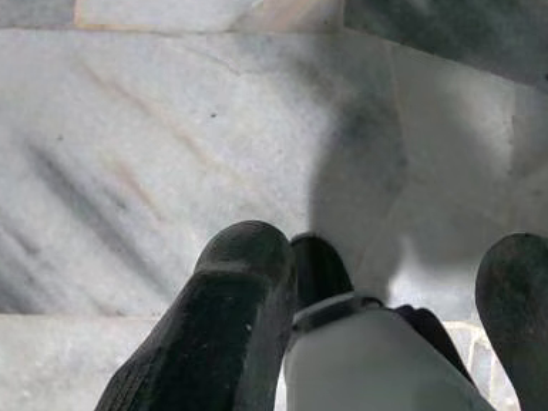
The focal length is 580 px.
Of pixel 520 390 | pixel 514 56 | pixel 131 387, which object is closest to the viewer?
pixel 131 387

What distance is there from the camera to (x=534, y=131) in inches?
24.95

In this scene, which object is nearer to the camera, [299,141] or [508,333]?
[508,333]

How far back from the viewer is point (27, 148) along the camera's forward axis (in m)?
0.66

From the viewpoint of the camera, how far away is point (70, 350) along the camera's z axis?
2.202 feet

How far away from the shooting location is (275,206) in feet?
2.12

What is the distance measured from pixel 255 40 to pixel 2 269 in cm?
37.7

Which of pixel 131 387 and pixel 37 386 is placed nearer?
pixel 131 387

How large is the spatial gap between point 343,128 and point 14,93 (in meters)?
0.36

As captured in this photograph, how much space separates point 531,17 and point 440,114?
15.3 centimetres

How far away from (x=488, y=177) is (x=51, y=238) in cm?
49.7

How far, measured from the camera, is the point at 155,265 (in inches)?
26.16

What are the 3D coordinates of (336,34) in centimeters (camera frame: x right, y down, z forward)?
(6.9, -18.4, 61.3)

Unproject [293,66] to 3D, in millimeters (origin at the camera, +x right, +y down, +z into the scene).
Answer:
(24, -151, 622)

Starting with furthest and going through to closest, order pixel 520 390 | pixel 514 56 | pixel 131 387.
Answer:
pixel 514 56 → pixel 520 390 → pixel 131 387

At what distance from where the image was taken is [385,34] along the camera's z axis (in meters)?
0.65

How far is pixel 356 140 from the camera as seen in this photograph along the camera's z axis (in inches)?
25.27

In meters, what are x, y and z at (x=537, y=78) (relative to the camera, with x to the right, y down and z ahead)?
(0.302, -0.146, 0.624)

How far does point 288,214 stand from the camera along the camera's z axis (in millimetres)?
644

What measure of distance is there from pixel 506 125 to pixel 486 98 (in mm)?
39

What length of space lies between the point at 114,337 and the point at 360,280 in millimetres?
281

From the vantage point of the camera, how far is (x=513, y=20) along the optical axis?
625 millimetres

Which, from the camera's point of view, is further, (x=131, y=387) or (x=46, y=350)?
(x=46, y=350)
